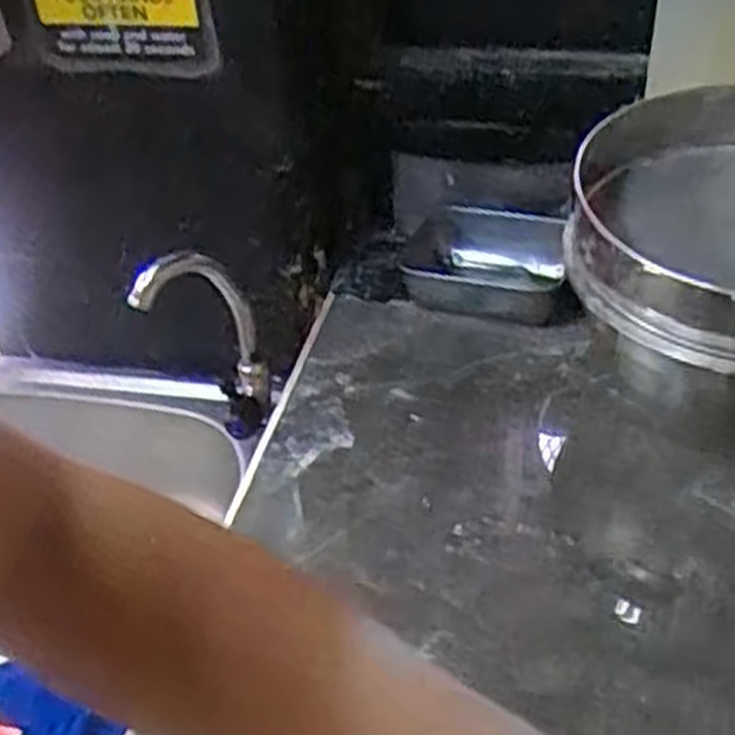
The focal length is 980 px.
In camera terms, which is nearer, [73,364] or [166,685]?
[166,685]

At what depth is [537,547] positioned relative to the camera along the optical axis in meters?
0.603

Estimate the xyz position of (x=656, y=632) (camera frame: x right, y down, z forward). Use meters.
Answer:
(0.162, 0.148, 0.543)

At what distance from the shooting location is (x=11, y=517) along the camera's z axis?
1.279ft

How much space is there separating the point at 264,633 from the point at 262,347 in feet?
1.430

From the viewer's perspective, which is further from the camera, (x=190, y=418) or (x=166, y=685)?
(x=190, y=418)

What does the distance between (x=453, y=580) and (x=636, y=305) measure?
201 millimetres

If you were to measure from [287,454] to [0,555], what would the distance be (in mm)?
313

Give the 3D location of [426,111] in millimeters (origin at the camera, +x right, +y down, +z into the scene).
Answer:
(49, -211, 812)

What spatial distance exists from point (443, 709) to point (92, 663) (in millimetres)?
140

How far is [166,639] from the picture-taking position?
1.264 feet

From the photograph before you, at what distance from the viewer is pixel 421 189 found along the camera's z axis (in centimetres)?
85.6

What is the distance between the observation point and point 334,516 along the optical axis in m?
0.652

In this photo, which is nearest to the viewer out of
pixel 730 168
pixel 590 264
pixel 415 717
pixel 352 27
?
pixel 415 717

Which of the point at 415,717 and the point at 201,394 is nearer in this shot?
the point at 415,717

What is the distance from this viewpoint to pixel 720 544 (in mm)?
684

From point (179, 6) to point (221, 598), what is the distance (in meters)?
0.452

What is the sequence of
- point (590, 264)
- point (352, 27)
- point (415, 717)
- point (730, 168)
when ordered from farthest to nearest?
point (352, 27) → point (730, 168) → point (590, 264) → point (415, 717)

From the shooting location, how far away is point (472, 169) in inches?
31.04

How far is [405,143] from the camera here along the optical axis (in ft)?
2.767

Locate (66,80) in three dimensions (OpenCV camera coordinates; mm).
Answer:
(-224, -213, 739)

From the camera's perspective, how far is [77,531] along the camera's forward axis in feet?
1.285

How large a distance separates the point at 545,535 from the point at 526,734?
0.261 meters
